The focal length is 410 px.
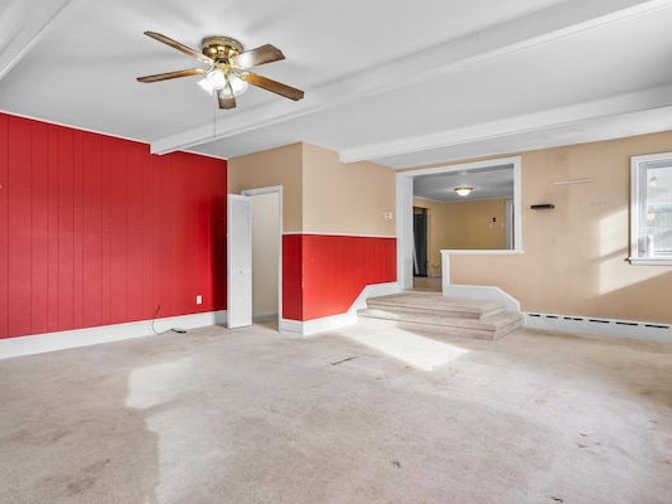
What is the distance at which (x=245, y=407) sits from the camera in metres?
3.07

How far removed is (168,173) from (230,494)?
5.06m

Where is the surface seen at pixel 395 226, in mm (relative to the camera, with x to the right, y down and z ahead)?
(1099, -479, 7585)

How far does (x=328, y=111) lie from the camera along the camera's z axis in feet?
14.7

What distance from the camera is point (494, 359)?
14.1 feet

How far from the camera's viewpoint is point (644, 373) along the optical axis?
3.76 m

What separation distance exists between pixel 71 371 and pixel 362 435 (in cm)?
310

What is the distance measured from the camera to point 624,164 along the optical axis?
537 cm

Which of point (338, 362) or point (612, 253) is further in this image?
point (612, 253)

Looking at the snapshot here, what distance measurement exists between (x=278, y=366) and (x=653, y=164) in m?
5.33

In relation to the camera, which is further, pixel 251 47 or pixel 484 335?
pixel 484 335

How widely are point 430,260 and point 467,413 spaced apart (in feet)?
32.0

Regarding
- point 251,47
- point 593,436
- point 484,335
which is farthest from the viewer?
point 484,335

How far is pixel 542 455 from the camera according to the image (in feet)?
7.56

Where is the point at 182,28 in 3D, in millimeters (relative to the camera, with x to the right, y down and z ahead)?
(-1048, -1528, 2833)

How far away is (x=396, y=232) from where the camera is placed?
7588mm

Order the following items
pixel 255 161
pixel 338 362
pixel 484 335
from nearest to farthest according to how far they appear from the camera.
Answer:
pixel 338 362, pixel 484 335, pixel 255 161

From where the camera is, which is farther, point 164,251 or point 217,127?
point 164,251

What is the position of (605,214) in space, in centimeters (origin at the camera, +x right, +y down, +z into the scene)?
(367, -51, 551)

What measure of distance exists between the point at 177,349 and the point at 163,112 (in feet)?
8.87

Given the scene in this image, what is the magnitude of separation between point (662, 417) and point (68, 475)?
145 inches

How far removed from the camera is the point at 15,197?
4.65 metres

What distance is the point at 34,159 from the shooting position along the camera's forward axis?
4.78 meters
